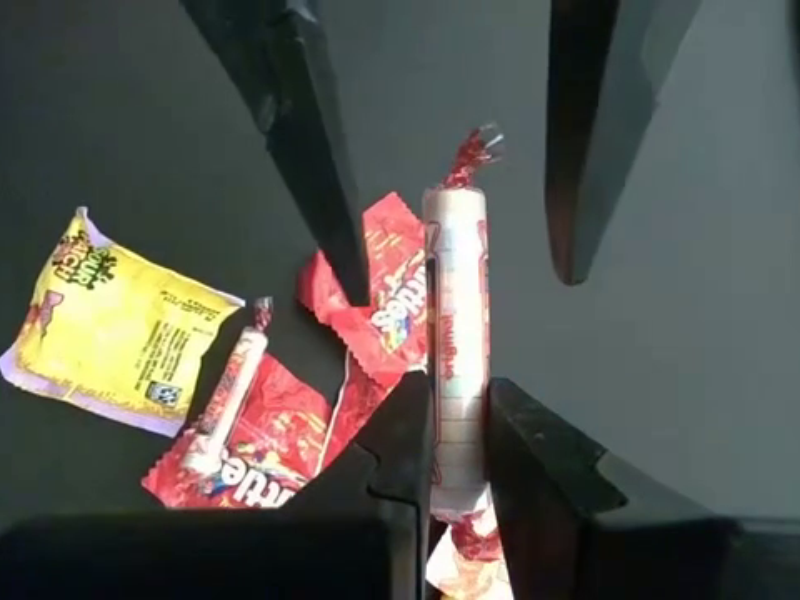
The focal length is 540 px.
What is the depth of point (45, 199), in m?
0.227
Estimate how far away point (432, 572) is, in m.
0.232
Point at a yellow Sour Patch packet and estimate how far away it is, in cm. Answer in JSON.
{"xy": [120, 327], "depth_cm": 21.2}
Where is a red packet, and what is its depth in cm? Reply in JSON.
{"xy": [380, 330], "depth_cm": 25.5}
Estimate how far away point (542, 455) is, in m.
0.071
